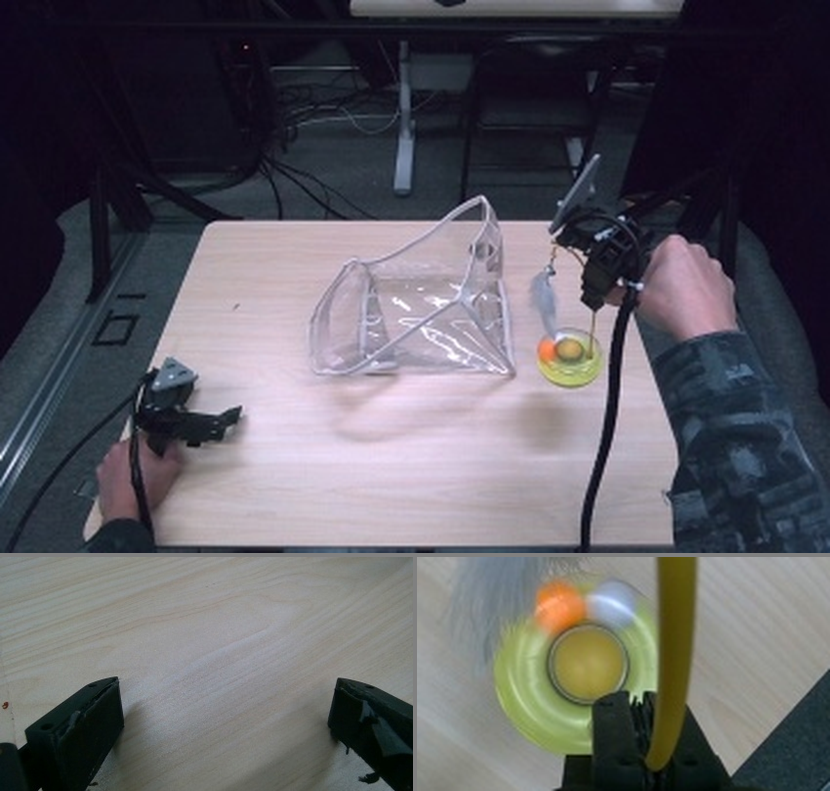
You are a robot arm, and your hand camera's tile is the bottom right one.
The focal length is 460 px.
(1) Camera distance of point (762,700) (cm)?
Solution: That's 36.1 cm.
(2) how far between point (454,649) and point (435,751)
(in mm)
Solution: Around 75 mm, point to point.
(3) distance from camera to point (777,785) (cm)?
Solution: Looks like 112.1 cm.
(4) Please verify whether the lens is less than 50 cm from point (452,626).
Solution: Yep
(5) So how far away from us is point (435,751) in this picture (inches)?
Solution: About 12.5 in from the camera.
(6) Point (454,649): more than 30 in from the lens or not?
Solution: Nope
